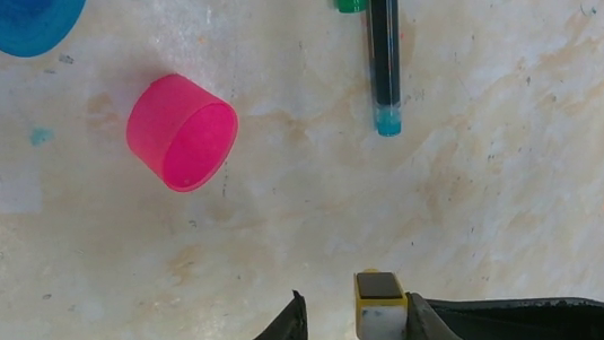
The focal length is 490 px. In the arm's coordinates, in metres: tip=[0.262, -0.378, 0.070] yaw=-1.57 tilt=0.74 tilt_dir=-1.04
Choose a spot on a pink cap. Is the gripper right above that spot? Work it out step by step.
Pink cap: pixel (182, 122)
Going straight down, the gripper lands at: (269, 236)
Error right in the image ≈ -0.036 m
Error up in the image ≈ 0.057 m
Image right, in the arm's axes = (cos(yaw), sin(yaw)) = (cos(-1.57), sin(-1.57)) = (0.001, -1.000)
Image up, in the arm's axes = (-sin(yaw), cos(yaw)) = (1.000, 0.001)
Move = error right × image right + error up × image up = -0.036 × (0.001, -1.000) + 0.057 × (1.000, 0.001) = (0.057, 0.036) m
Goal = tip + move = (0.262, -0.378) + (0.057, 0.036) = (0.319, -0.342) m
Distance to move = √(0.057² + 0.036²) = 0.067 m
Lined up (within 0.02 m)? 0.067 ≥ 0.02, so no
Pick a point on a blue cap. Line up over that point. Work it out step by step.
Blue cap: pixel (25, 1)
Going straight down, the gripper lands at: (269, 236)
Error right in the image ≈ -0.061 m
Error up in the image ≈ 0.085 m
Image right, in the arm's axes = (cos(yaw), sin(yaw)) = (cos(-1.57), sin(-1.57)) = (0.001, -1.000)
Image up, in the arm's axes = (-sin(yaw), cos(yaw)) = (1.000, 0.001)
Move = error right × image right + error up × image up = -0.061 × (0.001, -1.000) + 0.085 × (1.000, 0.001) = (0.085, 0.061) m
Goal = tip + move = (0.262, -0.378) + (0.085, 0.061) = (0.347, -0.317) m
Distance to move = √(0.085² + 0.061²) = 0.105 m
Lined up before the move (within 0.02 m)? 0.105 ≥ 0.02, so no
